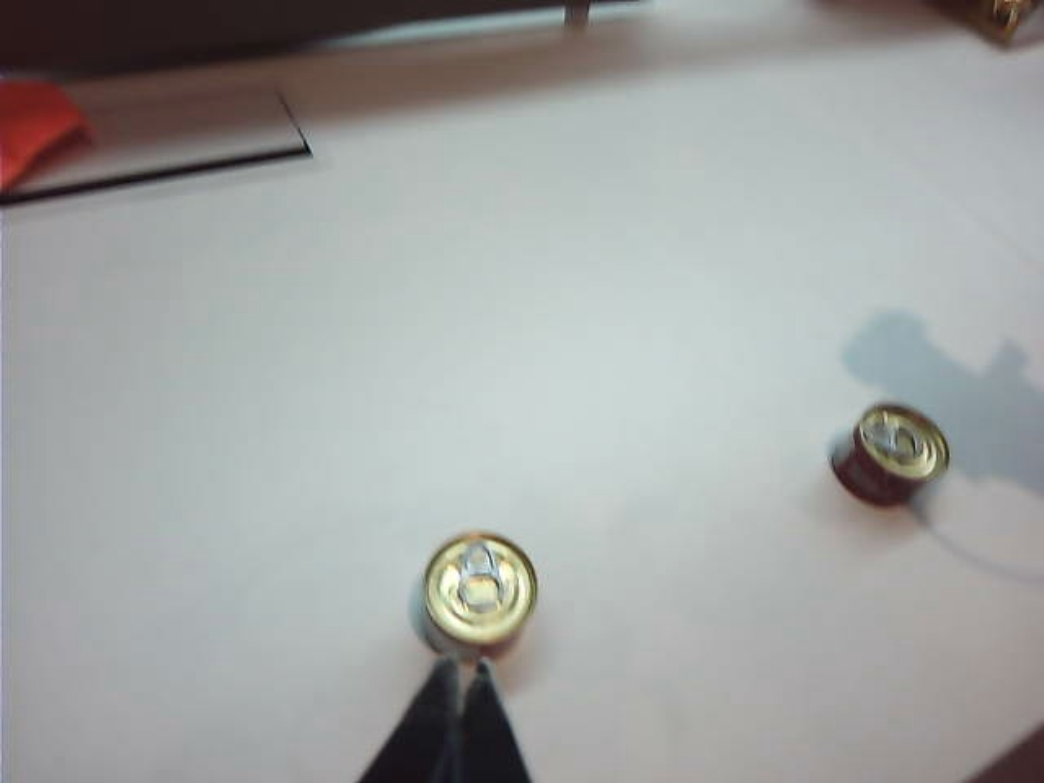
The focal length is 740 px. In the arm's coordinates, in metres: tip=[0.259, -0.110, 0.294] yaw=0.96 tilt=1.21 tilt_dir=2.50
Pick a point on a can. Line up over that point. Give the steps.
Can: at (898, 449)
Going straight down, the gripper lands: below the picture
Gap right in the picture ~ 0.243 m
Gap up in the picture ~ 0.228 m
Picture right, in the arm's axes = (cos(yaw), sin(yaw)) = (cos(0.96), sin(0.96)) = (0.574, 0.819)
Picture up, in the arm's axes = (-sin(yaw), cos(yaw)) = (-0.819, 0.574)
Move = gap right * picture right + gap up * picture up = 0.243 * (0.574, 0.819) + 0.228 * (-0.819, 0.574) = (-0.047, 0.330) m
Goal = tip + move = (0.259, -0.110) + (-0.047, 0.330) = (0.212, 0.220) m
Length of the move = sqrt((-0.047)**2 + 0.330**2) = 0.333 m
Lined up to begin with (within 0.02 m)? 0.333 >= 0.02, so no
